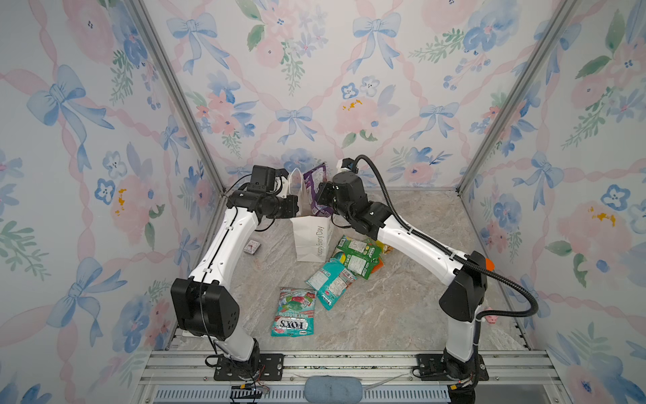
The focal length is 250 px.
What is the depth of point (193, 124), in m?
0.97
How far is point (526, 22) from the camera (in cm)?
75.4
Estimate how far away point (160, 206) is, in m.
0.82
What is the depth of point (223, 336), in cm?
45.9
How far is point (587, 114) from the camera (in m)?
0.66
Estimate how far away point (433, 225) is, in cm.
109.9
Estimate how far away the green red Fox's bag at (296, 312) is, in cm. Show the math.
Edges: (276, 311), (316, 314)
Actual size ≈ 13.4 cm
Apparent size = √((316 − 276)² + (314 − 311)²) = 40 px
Depth = focal length × actual size ÷ apparent size = 250 × 13.4 ÷ 40 = 83.8 cm
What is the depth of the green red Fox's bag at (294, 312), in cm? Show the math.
Edges: (292, 337), (295, 288)
Actual size ≈ 15.6 cm
Apparent size = √((295 − 292)² + (337 − 288)²) = 49 px
Depth = focal length × actual size ÷ apparent size = 250 × 15.6 ÷ 49 = 79.6 cm
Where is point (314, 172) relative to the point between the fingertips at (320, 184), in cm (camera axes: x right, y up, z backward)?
-2.2, 4.3, -3.8
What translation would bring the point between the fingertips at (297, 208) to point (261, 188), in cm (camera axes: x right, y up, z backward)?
-6.6, 4.4, 20.6
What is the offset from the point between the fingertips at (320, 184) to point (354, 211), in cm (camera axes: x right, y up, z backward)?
8.6, -8.9, 18.8
